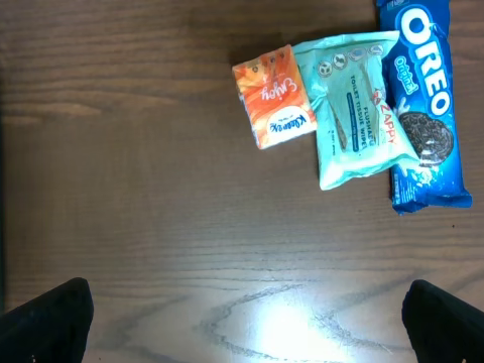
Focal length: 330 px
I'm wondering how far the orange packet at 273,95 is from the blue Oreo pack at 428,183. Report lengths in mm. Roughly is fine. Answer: 145
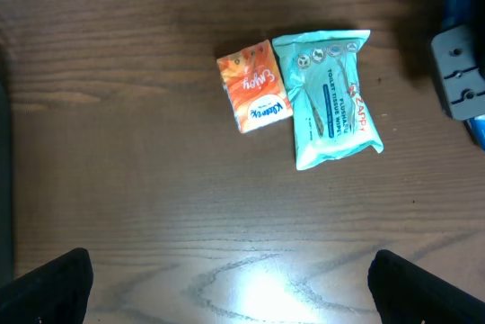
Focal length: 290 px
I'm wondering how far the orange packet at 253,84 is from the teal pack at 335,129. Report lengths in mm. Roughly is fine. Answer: 84
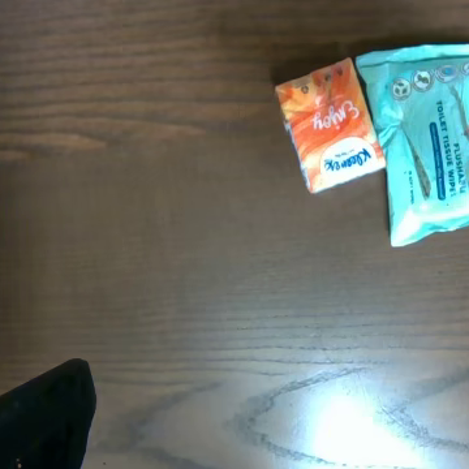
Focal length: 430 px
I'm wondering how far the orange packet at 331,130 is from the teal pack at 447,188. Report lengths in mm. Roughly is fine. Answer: 80
